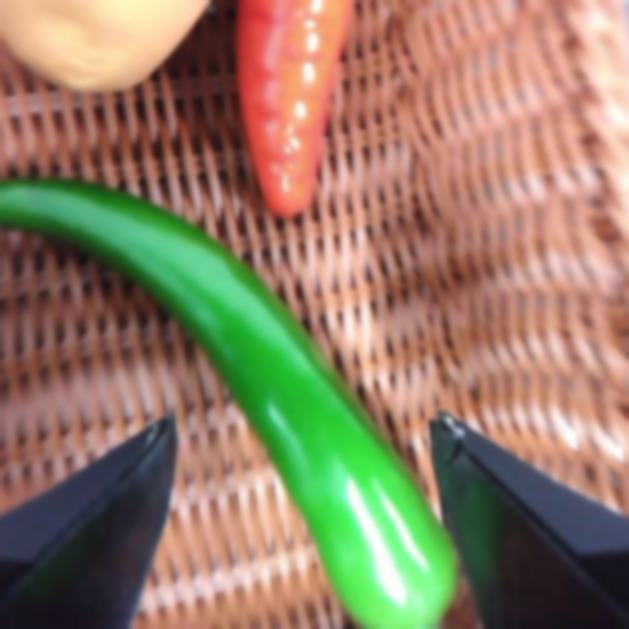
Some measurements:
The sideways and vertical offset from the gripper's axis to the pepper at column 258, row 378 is 11 millimetres left and 7 millimetres up.
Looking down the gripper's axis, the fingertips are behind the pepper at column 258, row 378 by 13 millimetres.
